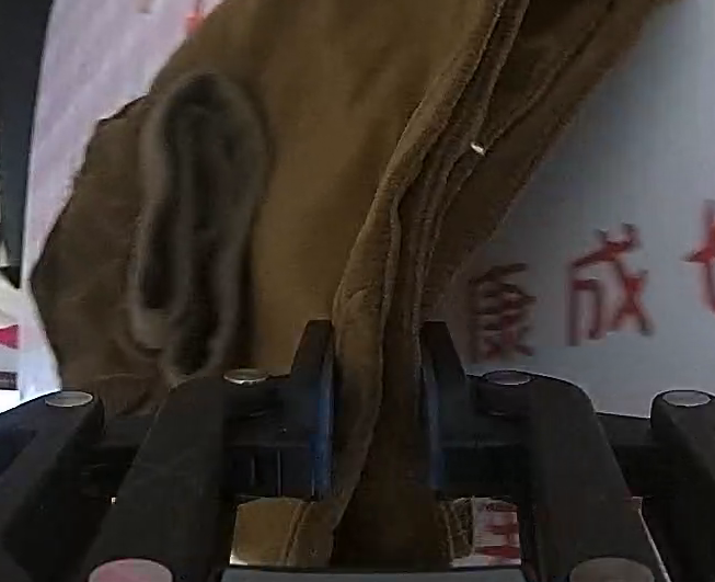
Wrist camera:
Judge whether the surface at <700, 162> lies more than 0.3 meters away from the camera. Yes or no? No.
From where this photo was taken, how far away is the surface at <257, 337>? 0.290 meters.
How far off is the surface at <495, 157> from the surface at <60, 506>? 0.104 meters.
the camera and the surface at <707, 493> more than 0.03 meters apart? Yes or no? Yes.
